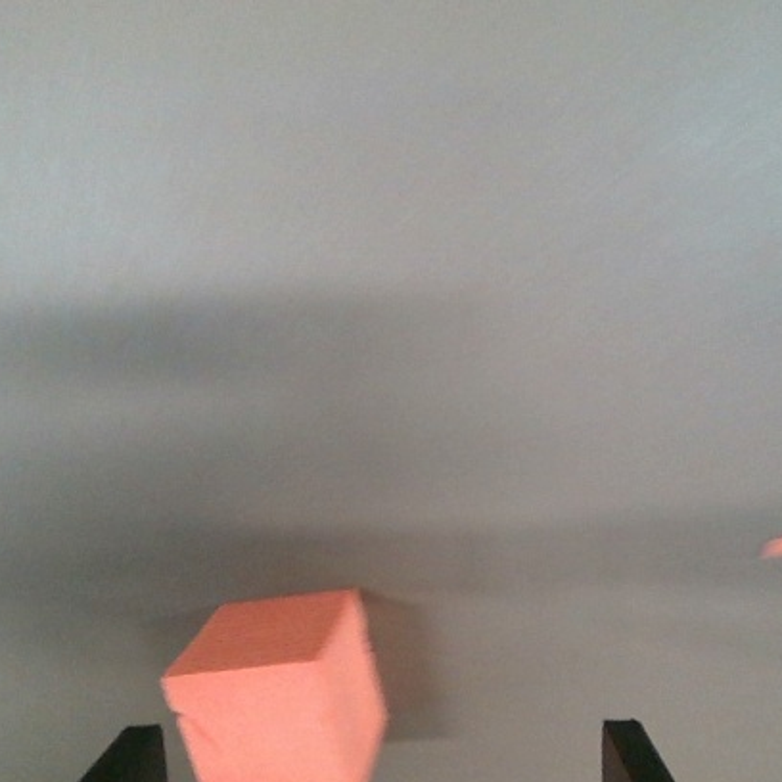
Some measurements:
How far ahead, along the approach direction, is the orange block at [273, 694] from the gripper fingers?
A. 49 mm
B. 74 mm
B
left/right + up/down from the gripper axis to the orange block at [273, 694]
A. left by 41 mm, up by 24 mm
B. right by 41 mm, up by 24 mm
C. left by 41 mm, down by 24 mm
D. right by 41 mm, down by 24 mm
C
